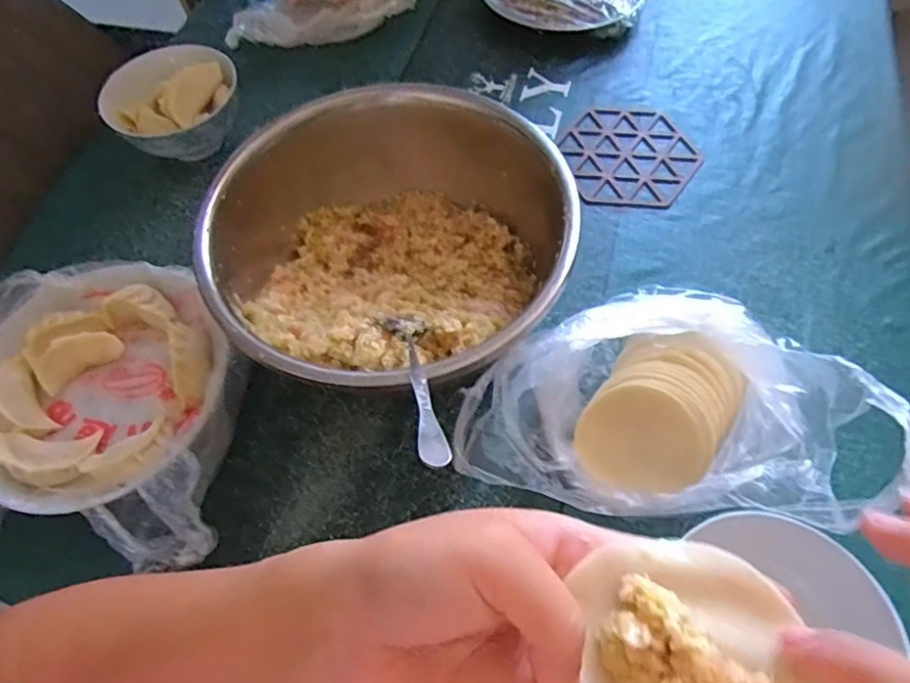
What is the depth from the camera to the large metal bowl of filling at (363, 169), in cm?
43.8
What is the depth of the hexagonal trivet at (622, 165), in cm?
55.6
